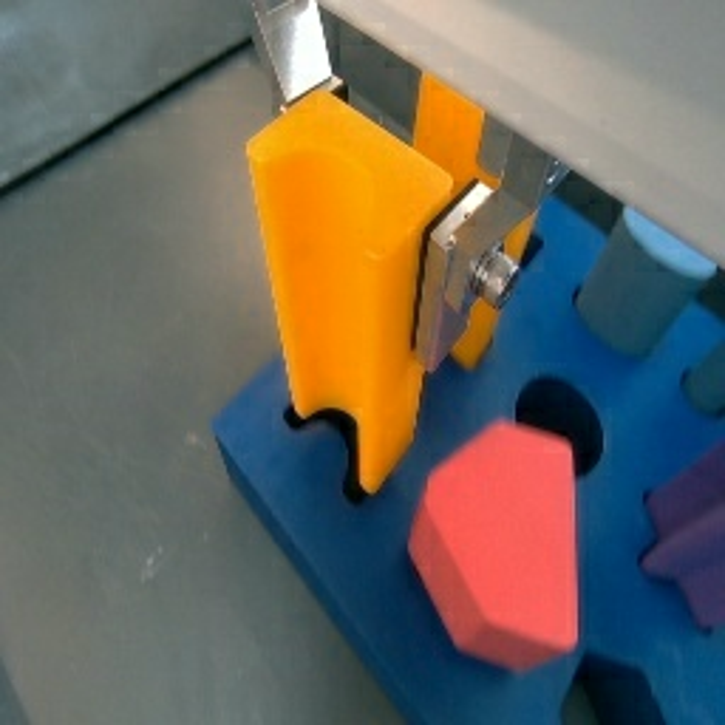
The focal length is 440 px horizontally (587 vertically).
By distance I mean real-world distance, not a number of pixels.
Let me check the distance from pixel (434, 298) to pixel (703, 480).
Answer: approximately 13.8 cm
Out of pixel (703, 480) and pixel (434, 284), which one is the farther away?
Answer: pixel (703, 480)
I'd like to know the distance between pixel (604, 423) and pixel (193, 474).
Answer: approximately 22.1 cm
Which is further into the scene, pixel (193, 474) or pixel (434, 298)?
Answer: pixel (193, 474)
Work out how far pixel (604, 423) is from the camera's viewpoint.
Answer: approximately 21.9 cm
